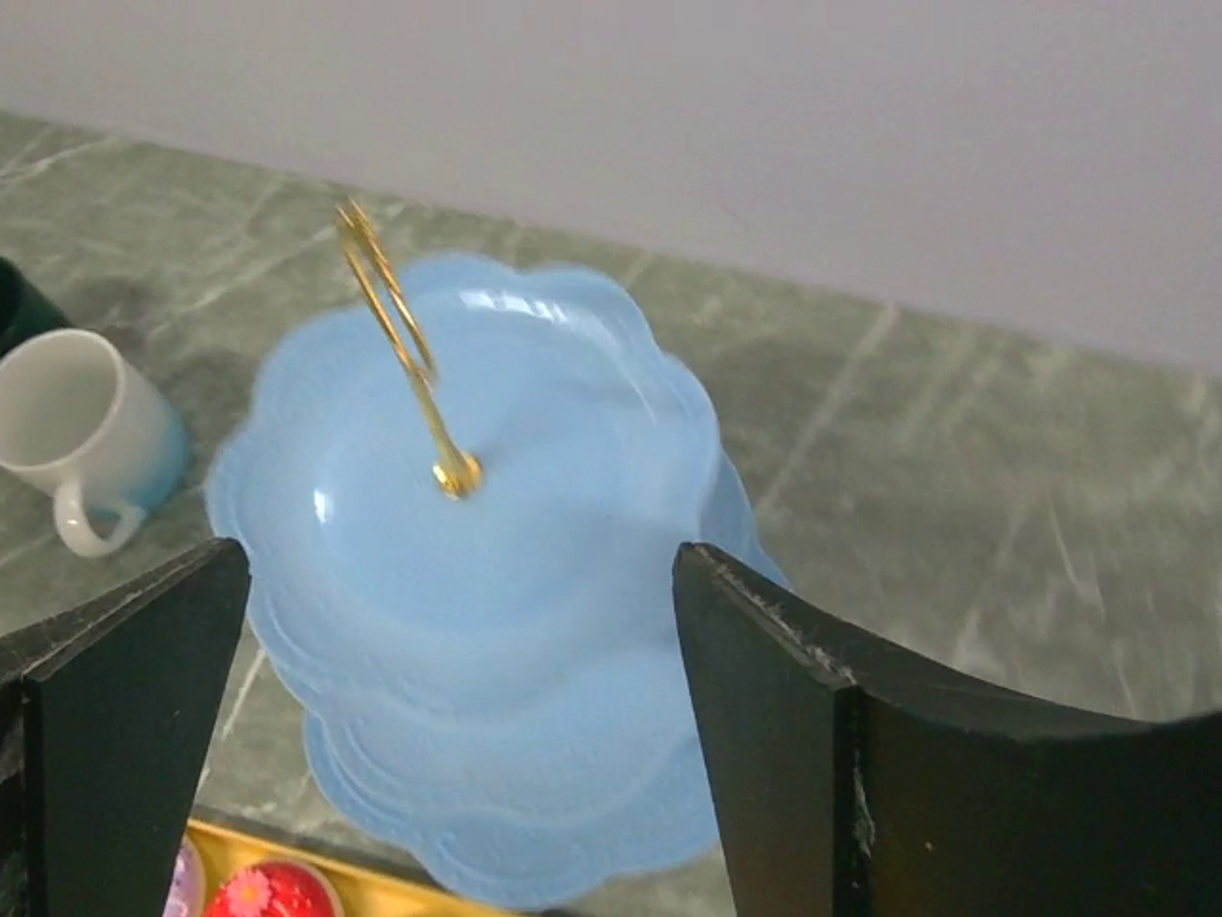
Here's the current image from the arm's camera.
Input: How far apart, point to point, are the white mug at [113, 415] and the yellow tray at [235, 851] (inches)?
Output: 9.2 inches
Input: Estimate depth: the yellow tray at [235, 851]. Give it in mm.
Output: 414 millimeters
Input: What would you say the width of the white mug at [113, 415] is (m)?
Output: 0.080 meters
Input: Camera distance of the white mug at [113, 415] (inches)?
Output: 17.3 inches
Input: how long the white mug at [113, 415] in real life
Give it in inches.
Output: 4.7 inches
